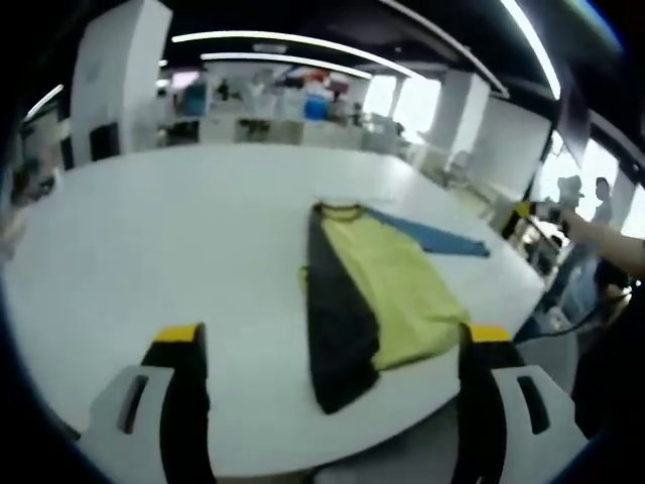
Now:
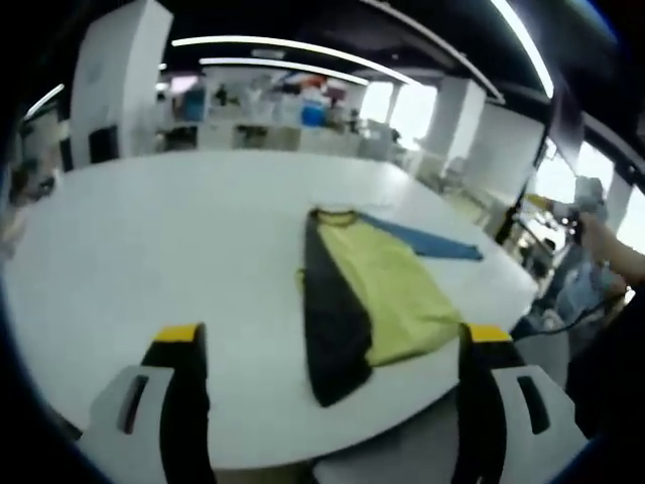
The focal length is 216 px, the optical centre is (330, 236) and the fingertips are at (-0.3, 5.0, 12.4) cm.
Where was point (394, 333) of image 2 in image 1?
[400, 333]
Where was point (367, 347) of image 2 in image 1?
[374, 350]
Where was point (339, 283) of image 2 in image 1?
[344, 281]
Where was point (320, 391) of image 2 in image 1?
[323, 397]
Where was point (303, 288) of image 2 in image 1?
[307, 287]
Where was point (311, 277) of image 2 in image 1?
[315, 274]
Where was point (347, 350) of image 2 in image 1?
[350, 351]
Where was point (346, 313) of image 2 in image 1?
[352, 313]
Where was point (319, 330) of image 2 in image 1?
[324, 332]
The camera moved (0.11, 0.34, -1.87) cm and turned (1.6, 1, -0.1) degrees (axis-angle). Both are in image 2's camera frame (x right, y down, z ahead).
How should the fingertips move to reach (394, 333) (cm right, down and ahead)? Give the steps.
In image 1: (400, 333)
Lens distortion: too large to triangulate
Depth ≈ 30.8 cm
Right of the camera ≈ 10.2 cm
Down from the camera ≈ 15.5 cm
Offset = (right, down, depth) − fingertips = (10.2, 15.5, 30.8) − (-0.3, 5.0, 12.4) = (10.5, 10.5, 18.4) cm
Between the fingers? no
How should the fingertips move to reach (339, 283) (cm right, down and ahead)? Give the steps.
In image 1: (344, 281)
Lens distortion: small
With the camera's turn undone = (344, 281) rotated by (-1.6, -1, 0.1) degrees = (340, 287)
Shift in y = 287 − 283 = 4 px, too small to triangulate
Depth ≈ 37.9 cm
Right of the camera ≈ 1.6 cm
Down from the camera ≈ 8.5 cm
Offset = (right, down, depth) − fingertips = (1.6, 8.5, 37.9) − (-0.3, 5.0, 12.4) = (1.9, 3.5, 25.5) cm
Between the fingers? no
